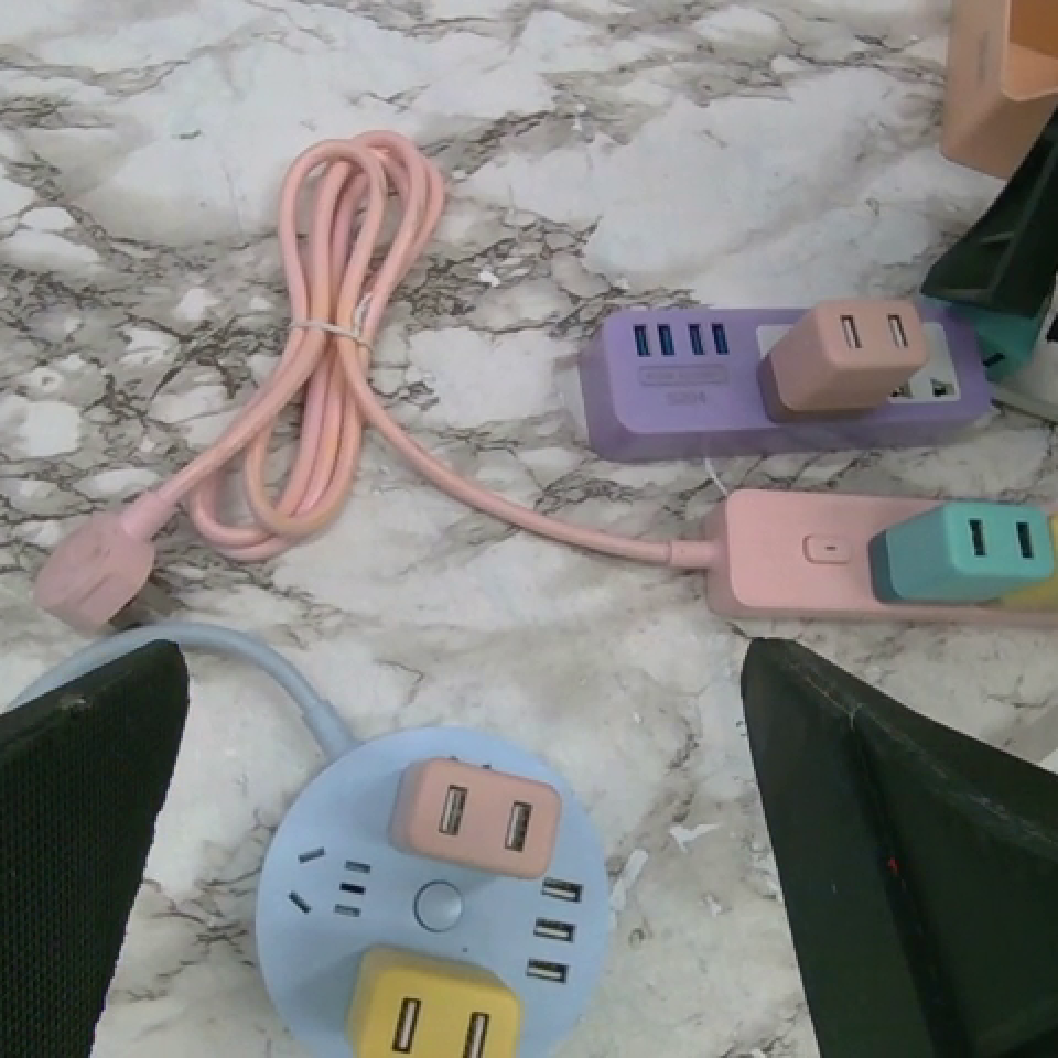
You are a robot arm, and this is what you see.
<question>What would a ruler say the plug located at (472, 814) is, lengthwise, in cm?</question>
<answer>4.3 cm</answer>
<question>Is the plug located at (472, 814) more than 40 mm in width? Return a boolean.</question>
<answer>false</answer>
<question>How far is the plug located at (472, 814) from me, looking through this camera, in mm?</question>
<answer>252 mm</answer>
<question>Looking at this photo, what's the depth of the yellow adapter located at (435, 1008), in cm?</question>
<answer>23.8 cm</answer>
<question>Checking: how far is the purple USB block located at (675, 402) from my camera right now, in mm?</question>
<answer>346 mm</answer>
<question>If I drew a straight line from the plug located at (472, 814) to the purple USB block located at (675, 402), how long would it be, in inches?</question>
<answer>6.7 in</answer>
